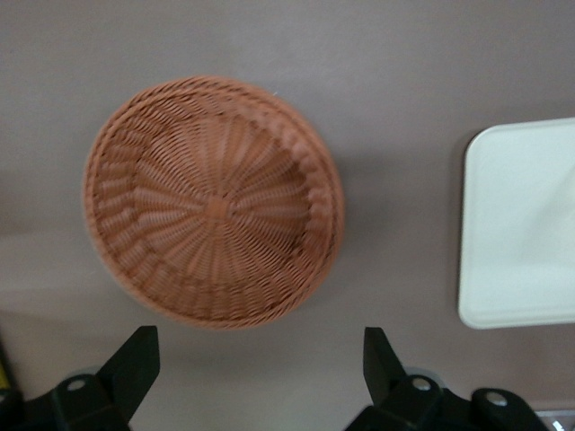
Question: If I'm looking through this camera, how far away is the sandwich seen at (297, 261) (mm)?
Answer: This image doesn't seem to have a sandwich in it.

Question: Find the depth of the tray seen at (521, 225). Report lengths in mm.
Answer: The camera is 433 millimeters from the tray seen at (521, 225).

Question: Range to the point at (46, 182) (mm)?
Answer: The depth is 441 millimeters.

